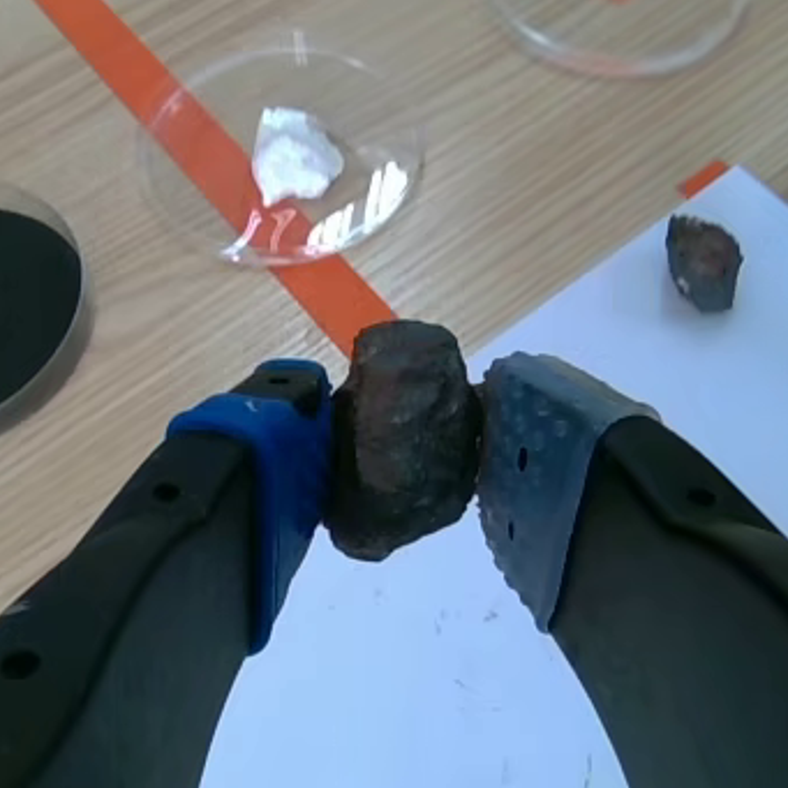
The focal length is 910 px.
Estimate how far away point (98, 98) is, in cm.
30.8
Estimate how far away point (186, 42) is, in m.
0.319
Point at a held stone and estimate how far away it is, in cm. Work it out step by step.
Location: (403, 435)
Opposite edges: (332, 435), (480, 448)
Size in pixels = sqrt((480 - 332)^2 + (448 - 435)^2) = 149 px
Real size: about 2.1 cm
Depth = focal length * real size / size in pixels = 910 * 2.1 / 149 = 12.8 cm
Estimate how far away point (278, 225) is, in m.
0.277
